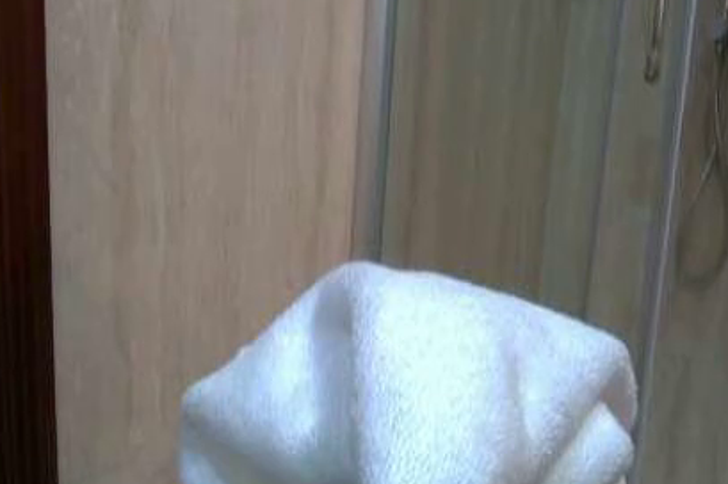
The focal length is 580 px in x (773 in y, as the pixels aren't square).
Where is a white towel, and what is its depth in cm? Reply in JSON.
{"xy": [429, 395], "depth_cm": 18.2}
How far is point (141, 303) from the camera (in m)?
0.67
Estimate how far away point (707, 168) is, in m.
1.32
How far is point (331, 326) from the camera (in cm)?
21.8
